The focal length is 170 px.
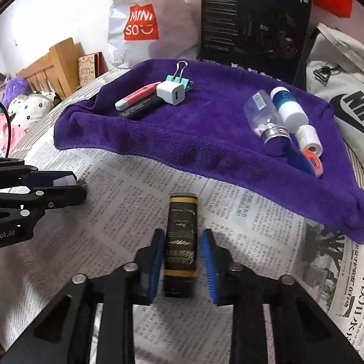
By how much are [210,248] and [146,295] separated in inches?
1.87

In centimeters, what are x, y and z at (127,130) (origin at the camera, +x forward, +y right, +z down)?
(15.2, -5.1, -4.9)

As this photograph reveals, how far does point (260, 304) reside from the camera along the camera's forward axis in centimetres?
5.0

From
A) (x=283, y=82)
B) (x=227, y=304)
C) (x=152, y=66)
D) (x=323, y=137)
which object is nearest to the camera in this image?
(x=227, y=304)

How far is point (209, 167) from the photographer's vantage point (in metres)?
0.14

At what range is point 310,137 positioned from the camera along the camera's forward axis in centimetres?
14.6

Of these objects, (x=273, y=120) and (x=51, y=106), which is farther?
(x=51, y=106)

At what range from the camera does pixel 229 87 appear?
0.817ft

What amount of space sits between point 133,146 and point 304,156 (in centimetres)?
16.9

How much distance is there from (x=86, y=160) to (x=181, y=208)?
0.416 ft

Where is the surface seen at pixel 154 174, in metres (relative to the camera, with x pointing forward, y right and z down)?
(0.160, -0.026, -0.008)

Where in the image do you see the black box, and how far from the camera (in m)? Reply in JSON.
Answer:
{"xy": [182, 246], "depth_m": 0.112}

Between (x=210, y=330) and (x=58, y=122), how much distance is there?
10.75 inches

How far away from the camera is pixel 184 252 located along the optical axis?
0.11 m

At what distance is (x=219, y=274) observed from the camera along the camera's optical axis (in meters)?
0.07

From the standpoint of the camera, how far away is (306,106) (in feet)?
0.68

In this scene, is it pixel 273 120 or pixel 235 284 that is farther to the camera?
pixel 273 120

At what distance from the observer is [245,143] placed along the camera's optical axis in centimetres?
17.4
